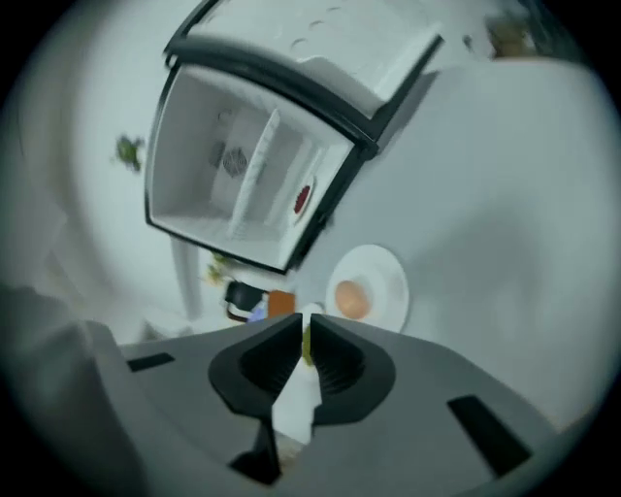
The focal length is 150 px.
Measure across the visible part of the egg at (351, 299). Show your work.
Actual span ≈ 3.7 cm
Edge pixels: (338, 306), (364, 293)
Span in the image = √((364 − 338)² + (306 − 293)²) = 29 px
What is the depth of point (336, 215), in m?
0.350
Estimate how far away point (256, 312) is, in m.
0.437
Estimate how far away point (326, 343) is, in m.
0.079
